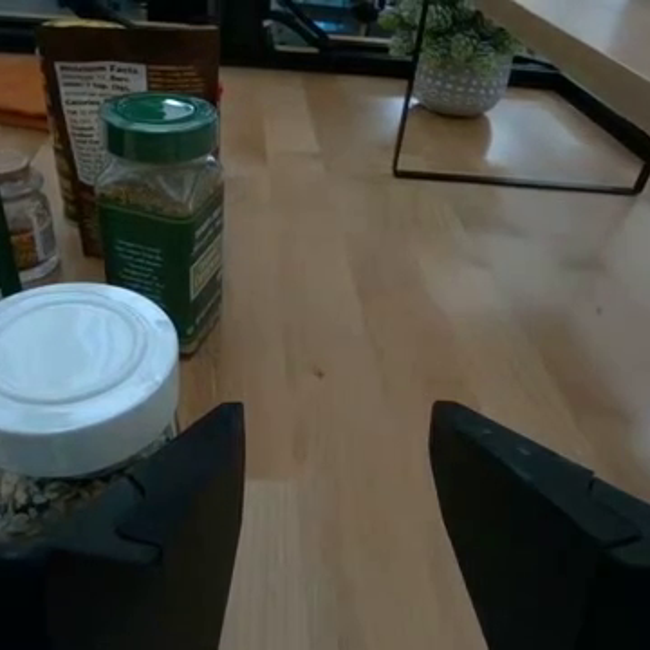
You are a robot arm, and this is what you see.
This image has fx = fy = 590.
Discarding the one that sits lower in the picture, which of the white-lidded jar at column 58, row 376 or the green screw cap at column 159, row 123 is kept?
the green screw cap
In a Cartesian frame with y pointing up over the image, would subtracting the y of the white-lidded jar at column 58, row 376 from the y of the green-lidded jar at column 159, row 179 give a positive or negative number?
positive
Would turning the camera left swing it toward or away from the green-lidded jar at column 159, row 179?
toward
